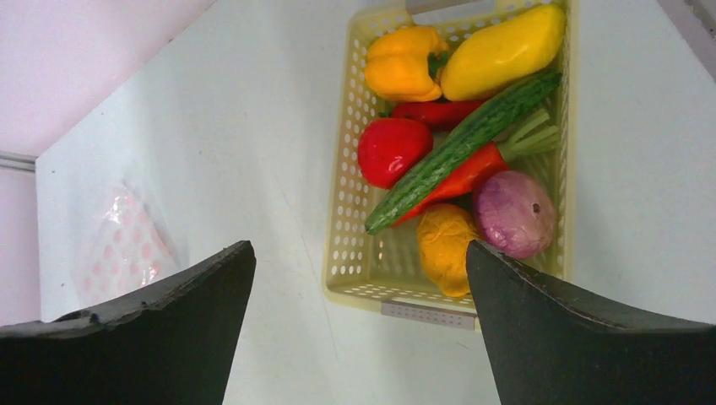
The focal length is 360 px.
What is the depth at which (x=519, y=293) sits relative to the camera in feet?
0.323

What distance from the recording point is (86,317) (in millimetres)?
71

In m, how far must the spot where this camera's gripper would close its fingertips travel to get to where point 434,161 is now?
0.191

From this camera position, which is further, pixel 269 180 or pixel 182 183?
pixel 182 183

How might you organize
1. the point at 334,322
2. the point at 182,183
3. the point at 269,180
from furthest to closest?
the point at 182,183
the point at 269,180
the point at 334,322

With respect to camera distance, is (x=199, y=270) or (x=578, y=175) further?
(x=578, y=175)

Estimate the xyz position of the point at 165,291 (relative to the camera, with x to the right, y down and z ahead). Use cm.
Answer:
(-4.9, 2.2, 9.0)

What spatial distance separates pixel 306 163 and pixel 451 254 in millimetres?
239

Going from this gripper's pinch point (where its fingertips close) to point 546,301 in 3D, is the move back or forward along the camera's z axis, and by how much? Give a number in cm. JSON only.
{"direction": "back", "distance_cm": 6.5}

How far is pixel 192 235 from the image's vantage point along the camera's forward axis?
1.841ft

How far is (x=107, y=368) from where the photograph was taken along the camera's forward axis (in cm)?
6.3

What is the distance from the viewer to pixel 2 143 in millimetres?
792

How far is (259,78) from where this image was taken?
53.6 centimetres

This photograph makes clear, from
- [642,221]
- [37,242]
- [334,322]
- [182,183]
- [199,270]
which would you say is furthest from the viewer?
[37,242]

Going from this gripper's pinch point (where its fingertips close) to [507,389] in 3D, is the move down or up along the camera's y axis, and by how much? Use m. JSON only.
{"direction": "down", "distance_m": 0.038}

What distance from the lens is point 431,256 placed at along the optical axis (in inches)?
13.03

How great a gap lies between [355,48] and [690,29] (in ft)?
0.967

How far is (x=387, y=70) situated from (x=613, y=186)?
0.234 metres

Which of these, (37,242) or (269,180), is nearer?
(269,180)

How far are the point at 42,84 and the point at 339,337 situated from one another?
0.741 m

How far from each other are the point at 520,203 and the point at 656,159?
0.130m

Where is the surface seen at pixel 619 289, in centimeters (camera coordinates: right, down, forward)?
(21.9, 7.3, 30.5)

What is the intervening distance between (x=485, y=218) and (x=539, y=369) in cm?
21.8

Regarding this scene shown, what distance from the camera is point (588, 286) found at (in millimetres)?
315

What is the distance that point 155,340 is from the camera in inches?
3.06

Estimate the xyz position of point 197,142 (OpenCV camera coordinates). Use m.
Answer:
(-0.263, -0.100, 0.583)

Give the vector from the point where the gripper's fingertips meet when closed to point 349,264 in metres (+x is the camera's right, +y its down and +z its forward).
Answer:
(-0.012, 0.046, 0.230)
